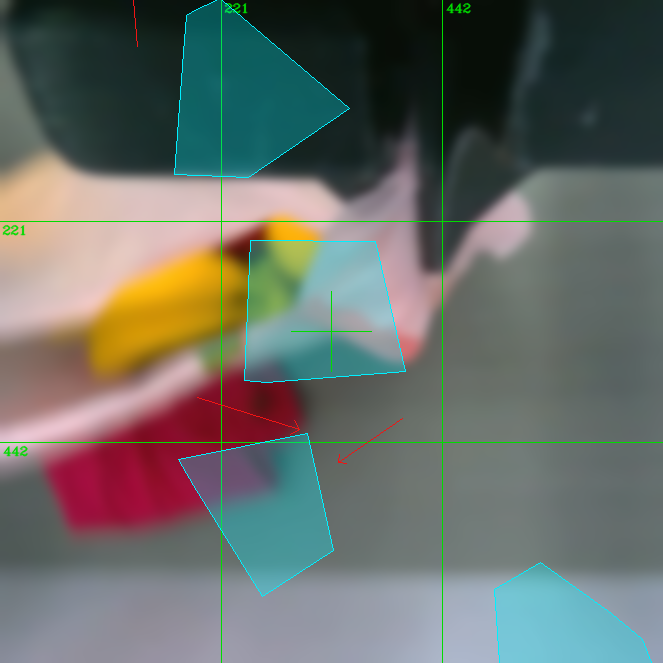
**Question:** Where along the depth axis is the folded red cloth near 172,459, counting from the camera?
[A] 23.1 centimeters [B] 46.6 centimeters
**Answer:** [B]

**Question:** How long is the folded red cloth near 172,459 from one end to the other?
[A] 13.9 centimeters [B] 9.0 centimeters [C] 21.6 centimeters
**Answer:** [C]

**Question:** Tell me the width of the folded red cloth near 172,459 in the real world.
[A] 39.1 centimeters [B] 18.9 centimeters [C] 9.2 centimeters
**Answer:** [C]

